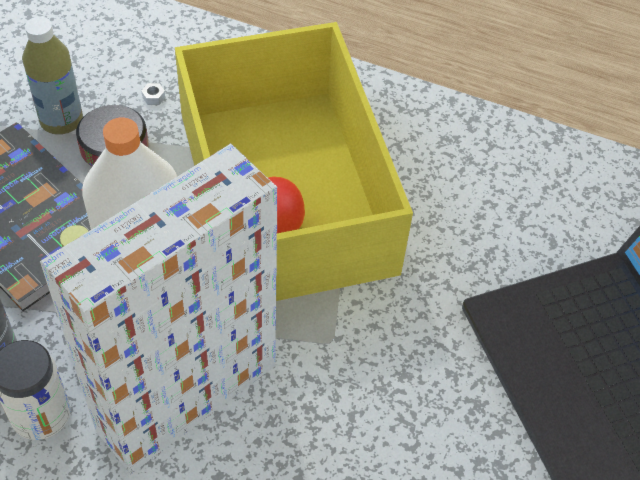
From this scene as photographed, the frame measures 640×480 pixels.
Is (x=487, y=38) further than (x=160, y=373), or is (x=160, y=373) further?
(x=487, y=38)

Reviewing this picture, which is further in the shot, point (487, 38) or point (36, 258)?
point (487, 38)

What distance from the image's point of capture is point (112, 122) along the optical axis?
2.865 feet

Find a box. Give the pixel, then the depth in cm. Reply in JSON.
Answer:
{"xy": [171, 304], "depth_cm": 84.4}

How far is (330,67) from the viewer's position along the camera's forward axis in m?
1.28

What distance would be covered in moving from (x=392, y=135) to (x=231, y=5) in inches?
55.09

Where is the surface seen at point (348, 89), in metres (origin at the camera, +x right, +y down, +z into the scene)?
(0.034, -0.180, 1.212)

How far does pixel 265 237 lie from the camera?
2.895 ft

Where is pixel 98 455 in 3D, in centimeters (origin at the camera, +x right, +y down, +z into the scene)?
(-22.5, 21.9, 102.7)

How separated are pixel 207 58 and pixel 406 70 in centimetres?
131.2

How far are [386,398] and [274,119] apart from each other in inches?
16.16

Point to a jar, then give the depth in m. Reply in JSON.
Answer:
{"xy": [32, 390], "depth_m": 0.952}

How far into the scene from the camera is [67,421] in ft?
3.44

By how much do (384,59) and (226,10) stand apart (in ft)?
1.40

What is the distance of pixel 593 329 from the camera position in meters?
1.12

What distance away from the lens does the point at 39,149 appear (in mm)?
1228

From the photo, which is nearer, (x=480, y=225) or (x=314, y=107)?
(x=480, y=225)

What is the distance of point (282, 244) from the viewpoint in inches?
41.45

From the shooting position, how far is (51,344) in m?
1.10
